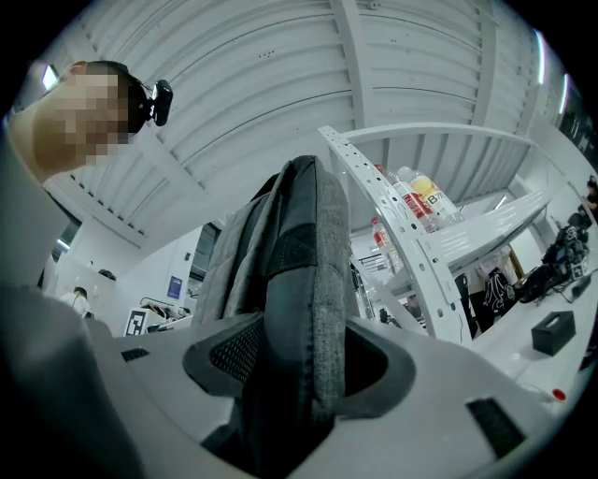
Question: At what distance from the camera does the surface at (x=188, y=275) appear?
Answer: about 106.4 in

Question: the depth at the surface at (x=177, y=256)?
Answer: about 99.8 in

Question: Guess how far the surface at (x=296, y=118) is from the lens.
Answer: about 40.7 in

